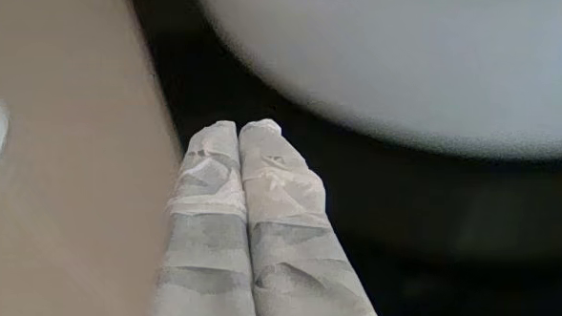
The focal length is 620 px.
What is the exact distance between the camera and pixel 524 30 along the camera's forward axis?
0.673 ft

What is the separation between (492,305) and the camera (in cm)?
25.1

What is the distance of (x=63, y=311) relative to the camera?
262mm

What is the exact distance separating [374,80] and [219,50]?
0.101 meters

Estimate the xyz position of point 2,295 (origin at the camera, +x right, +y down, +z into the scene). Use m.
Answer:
(-0.128, 0.063, 0.268)

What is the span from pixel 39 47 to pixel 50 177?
9.0 cm

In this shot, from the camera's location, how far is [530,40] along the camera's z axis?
209 mm

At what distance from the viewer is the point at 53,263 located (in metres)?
0.274

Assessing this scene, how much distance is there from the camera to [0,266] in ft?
0.904

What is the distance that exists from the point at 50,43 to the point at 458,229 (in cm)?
23.9

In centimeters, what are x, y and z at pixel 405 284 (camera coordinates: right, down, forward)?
(4.9, 5.1, 25.8)

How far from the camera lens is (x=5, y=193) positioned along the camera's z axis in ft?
0.969

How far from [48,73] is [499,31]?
234 mm

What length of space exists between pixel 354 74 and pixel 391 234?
69 mm

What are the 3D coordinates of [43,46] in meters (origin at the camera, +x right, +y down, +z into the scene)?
(-0.137, -0.065, 0.344)

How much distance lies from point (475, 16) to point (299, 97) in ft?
0.339

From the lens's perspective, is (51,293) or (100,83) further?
(100,83)

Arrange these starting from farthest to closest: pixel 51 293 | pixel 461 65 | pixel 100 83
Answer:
pixel 100 83, pixel 51 293, pixel 461 65

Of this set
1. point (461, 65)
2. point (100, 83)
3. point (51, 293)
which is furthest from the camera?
point (100, 83)

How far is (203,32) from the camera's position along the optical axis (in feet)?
1.081

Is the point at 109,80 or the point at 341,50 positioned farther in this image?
the point at 109,80

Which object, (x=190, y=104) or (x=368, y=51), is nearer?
(x=368, y=51)

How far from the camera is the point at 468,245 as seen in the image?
0.865 ft
